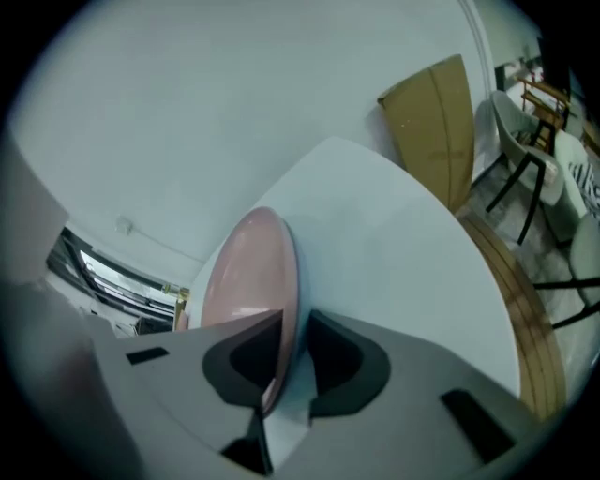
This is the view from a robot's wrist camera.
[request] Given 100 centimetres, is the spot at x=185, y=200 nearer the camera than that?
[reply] Yes
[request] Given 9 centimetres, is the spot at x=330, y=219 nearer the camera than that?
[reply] No
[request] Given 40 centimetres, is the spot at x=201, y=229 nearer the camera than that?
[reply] No
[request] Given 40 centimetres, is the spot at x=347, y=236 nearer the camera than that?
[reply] Yes
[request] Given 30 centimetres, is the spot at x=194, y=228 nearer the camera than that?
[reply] No
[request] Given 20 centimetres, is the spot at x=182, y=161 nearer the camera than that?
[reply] No
